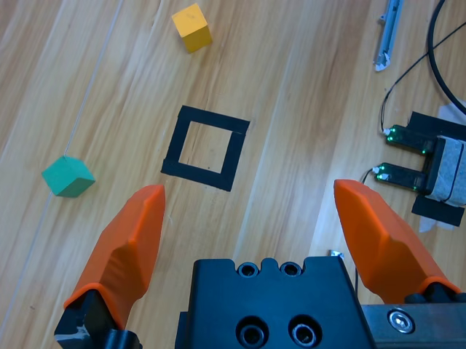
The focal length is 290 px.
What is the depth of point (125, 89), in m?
0.431
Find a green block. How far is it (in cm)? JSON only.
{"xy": [68, 177], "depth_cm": 37.6}
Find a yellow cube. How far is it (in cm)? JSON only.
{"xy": [190, 21], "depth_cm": 39.1}
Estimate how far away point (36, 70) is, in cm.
45.6
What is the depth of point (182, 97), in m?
0.417
